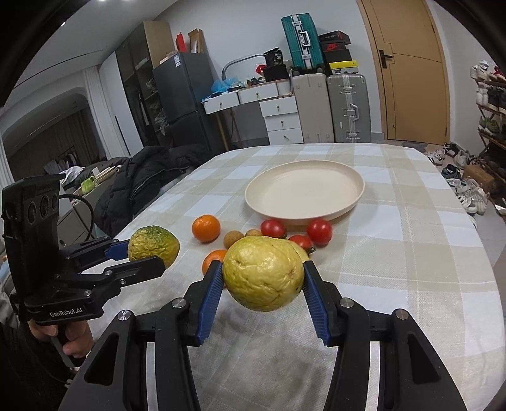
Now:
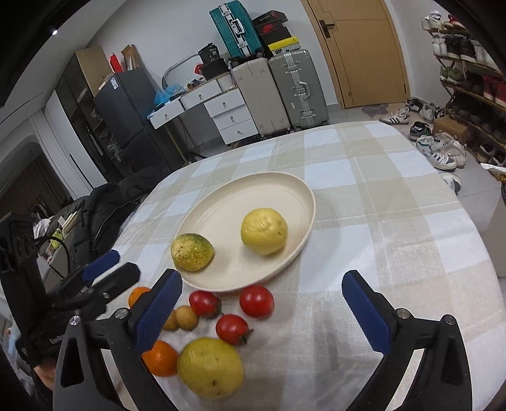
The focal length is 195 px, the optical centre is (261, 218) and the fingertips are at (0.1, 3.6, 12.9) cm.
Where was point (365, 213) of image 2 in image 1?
[396, 201]
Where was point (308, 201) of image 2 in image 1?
[358, 184]
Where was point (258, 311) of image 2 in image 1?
[321, 237]
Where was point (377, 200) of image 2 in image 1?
[405, 195]
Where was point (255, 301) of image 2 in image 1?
[319, 229]
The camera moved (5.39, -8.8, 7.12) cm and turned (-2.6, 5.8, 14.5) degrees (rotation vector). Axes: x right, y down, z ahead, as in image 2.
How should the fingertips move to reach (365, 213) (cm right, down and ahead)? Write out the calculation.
In image 1: (396, 201)
Lens distortion: too large to triangulate
Depth by eye ≈ 21.3 cm
Right of the camera ≈ 12.6 cm
Down from the camera ≈ -0.6 cm
From the fingertips = (right, down, depth) - fingertips = (12.6, -0.6, 21.3) - (0.1, 3.6, 12.9) = (12.5, -4.2, 8.4) cm
Between the fingers? no
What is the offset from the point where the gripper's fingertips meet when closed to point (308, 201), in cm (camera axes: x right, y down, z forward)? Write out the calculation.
In image 1: (358, 184)
Lens distortion: too large to triangulate
Depth by eye ≈ 23.7 cm
Right of the camera = (x - centre x) × depth / focal length = (308 - 261) × 23.7 / 195 = 5.7 cm
Down from the camera = (y - centre y) × depth / focal length = (201 - 218) × 23.7 / 195 = -2.1 cm
From the fingertips = (right, down, depth) - fingertips = (5.7, -2.1, 23.7) - (0.1, 3.6, 12.9) = (5.6, -5.7, 10.8) cm
Between the fingers? no
